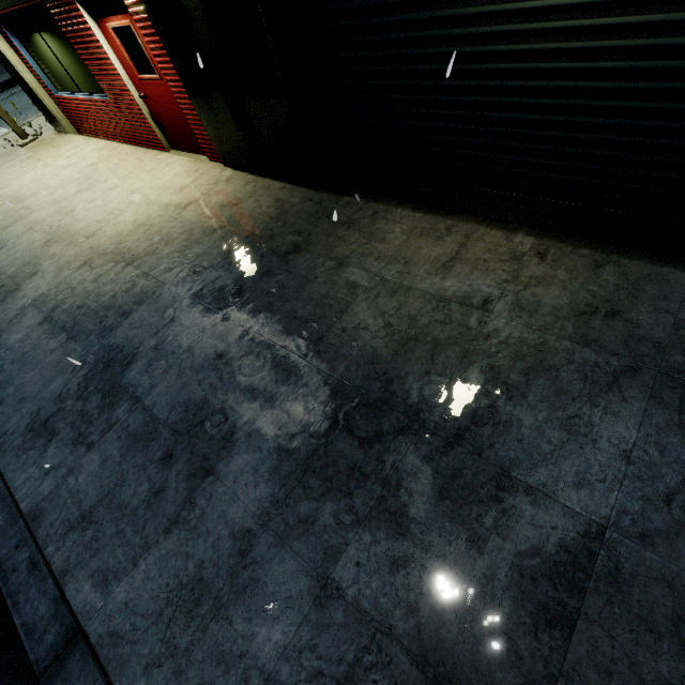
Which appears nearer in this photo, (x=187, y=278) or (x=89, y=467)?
(x=89, y=467)

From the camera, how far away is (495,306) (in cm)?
317

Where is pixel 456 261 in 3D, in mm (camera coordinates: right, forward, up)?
(1199, 3602, 850)

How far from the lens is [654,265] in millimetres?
3045

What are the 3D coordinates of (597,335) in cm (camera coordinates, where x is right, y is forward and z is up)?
(208, 279, 6)

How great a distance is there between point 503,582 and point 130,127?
10180mm

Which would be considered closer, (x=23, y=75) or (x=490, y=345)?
(x=490, y=345)

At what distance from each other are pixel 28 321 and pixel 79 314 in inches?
33.8

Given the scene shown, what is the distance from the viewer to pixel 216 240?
4.85 m

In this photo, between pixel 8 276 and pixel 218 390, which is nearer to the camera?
pixel 218 390

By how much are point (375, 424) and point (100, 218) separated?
20.8ft

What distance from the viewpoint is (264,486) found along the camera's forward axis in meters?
2.68

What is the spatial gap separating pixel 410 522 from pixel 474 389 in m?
1.13

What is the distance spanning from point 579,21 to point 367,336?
3.00m

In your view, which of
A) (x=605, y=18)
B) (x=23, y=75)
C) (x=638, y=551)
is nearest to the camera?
(x=638, y=551)

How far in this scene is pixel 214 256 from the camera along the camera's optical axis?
183 inches

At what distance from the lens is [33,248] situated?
19.6 feet

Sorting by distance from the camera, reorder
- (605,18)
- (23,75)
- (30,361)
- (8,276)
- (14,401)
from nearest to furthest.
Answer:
(605,18) → (14,401) → (30,361) → (8,276) → (23,75)

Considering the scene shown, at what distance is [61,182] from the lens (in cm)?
758

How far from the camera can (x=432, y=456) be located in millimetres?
2533

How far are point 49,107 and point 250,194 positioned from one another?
27.5 ft

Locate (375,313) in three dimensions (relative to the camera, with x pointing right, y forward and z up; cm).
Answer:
(33, 344, 30)

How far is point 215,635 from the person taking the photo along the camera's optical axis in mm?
2199
